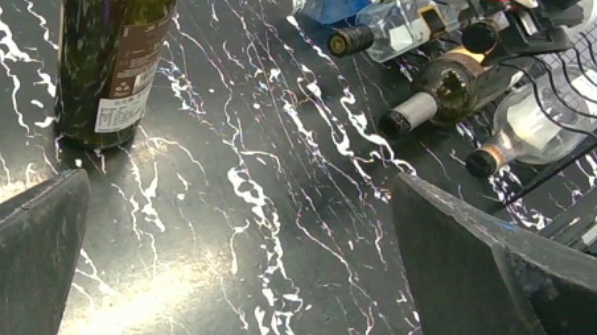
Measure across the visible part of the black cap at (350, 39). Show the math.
True span: about 5.3 cm
Endpoints: (327, 45), (374, 35)
Span in pixels = sqrt((374 - 327)^2 + (45 - 35)^2) = 48 px
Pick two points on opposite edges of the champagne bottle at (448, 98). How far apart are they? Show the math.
True span: about 7.1 cm
Endpoints: (427, 65), (463, 120)
Span in pixels = sqrt((463 - 427)^2 + (120 - 65)^2) = 66 px
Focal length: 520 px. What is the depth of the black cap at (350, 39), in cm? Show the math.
Distance from the camera = focal length * true span / span in pixels = 520 * 5.3 / 48 = 57.4 cm
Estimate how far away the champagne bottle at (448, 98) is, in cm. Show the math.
Distance from the camera = focal length * true span / span in pixels = 520 * 7.1 / 66 = 55.9 cm
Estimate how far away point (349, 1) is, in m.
0.60
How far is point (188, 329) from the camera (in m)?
0.39
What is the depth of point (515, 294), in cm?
8.3
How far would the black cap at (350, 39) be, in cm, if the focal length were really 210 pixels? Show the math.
Distance from the camera = focal length * true span / span in pixels = 210 * 5.3 / 48 = 23.2 cm
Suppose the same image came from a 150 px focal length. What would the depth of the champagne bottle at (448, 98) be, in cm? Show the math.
Distance from the camera = focal length * true span / span in pixels = 150 * 7.1 / 66 = 16.1 cm
